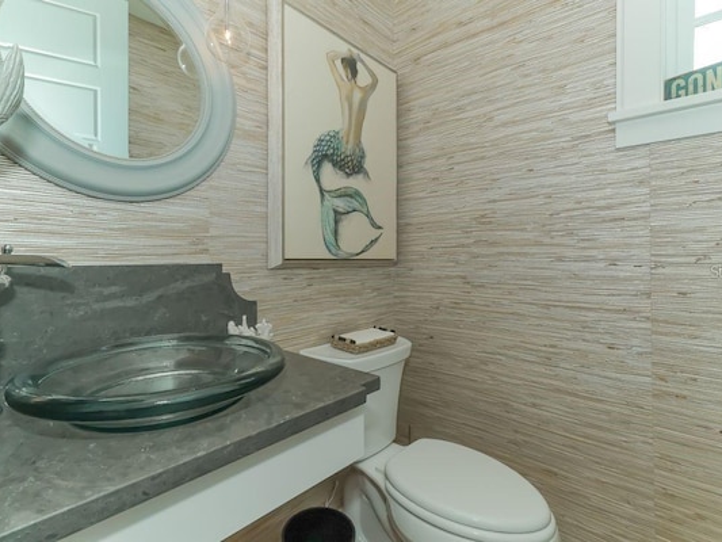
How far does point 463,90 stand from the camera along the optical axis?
4.57 ft

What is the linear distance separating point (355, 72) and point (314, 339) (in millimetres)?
1009

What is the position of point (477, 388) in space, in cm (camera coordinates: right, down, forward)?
(43, 44, 137)

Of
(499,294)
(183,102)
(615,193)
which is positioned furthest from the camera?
(499,294)

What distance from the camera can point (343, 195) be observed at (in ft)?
4.31

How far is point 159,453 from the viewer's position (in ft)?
1.47

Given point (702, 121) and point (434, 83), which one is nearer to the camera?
point (702, 121)

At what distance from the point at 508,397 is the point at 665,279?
0.60m

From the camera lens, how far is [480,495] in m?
0.91

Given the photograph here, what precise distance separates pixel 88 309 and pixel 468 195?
4.07ft

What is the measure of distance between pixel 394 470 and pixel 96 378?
0.78m

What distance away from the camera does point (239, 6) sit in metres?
1.05

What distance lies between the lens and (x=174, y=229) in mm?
912

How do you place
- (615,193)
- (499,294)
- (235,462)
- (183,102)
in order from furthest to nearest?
(499,294), (615,193), (183,102), (235,462)

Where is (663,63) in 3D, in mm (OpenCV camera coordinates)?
(857, -592, 1059)

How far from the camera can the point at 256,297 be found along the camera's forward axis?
1.09m

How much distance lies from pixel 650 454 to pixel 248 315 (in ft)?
4.04

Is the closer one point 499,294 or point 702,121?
point 702,121

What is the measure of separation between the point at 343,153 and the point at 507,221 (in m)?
0.64

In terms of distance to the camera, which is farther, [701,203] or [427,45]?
[427,45]

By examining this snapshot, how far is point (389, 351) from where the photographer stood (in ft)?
4.15

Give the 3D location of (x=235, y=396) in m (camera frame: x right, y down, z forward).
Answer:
(-0.19, 0.19, 0.54)

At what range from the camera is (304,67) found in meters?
1.18
